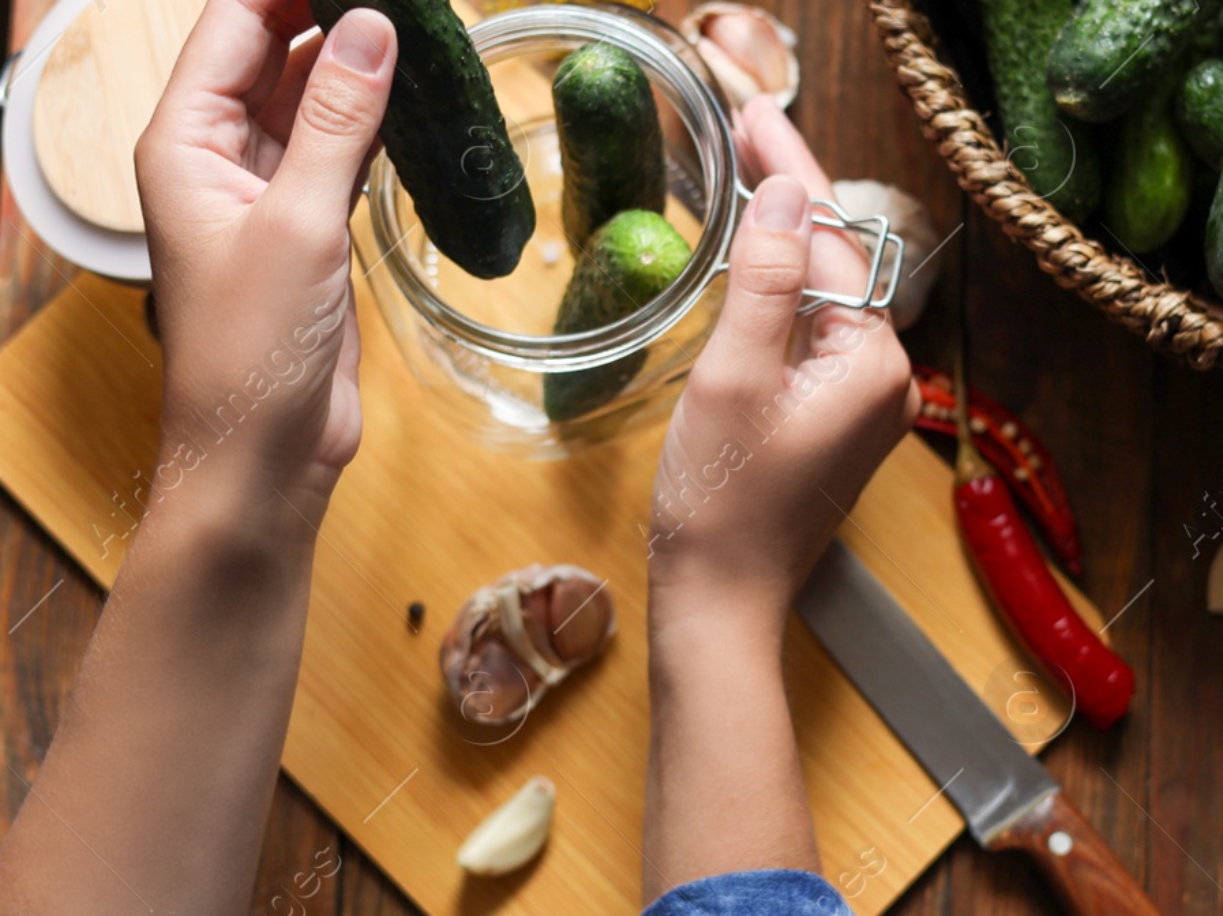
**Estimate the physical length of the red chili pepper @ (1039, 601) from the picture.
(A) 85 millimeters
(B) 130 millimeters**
(A) 85 millimeters

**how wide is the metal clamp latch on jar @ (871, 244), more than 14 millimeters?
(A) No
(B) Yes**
(B) Yes

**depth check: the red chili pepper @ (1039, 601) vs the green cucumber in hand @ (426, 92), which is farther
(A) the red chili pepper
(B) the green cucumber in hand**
(A) the red chili pepper

